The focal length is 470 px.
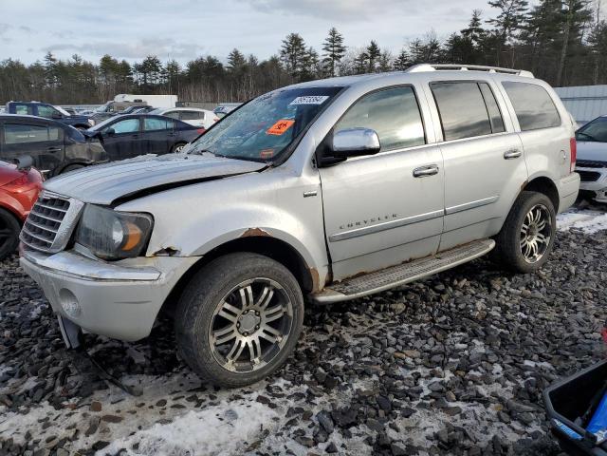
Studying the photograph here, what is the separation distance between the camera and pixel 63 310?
2.60 meters

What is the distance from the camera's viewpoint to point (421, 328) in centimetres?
356

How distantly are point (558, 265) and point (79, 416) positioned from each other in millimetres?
4564

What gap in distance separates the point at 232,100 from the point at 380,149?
5730cm

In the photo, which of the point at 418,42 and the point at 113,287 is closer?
the point at 113,287

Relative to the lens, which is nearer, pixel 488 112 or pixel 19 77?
pixel 488 112

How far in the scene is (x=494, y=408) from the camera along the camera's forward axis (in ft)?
8.64

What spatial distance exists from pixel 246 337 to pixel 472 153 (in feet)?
7.60

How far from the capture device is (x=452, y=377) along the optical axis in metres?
2.92

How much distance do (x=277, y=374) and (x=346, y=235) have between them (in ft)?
3.28

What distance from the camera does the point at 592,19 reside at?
41.5m

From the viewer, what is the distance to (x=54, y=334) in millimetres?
3465

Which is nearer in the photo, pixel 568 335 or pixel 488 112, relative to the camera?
pixel 568 335

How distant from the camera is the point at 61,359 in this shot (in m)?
3.12

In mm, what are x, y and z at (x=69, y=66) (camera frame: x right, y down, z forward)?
(-36864, -25498, 74750)

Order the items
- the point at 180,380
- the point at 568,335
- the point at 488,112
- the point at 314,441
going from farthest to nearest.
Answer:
the point at 488,112 > the point at 568,335 > the point at 180,380 > the point at 314,441

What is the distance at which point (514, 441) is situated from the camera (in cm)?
238

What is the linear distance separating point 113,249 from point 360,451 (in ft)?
5.32

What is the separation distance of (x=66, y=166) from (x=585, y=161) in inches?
358

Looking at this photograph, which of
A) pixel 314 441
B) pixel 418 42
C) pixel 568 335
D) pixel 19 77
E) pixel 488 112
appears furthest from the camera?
pixel 19 77

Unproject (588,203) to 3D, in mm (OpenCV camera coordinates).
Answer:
(4875, -414, 8109)

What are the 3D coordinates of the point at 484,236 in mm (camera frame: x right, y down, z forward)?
(1593, 71, 4180)

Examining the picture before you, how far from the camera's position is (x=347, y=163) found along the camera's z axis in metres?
3.14
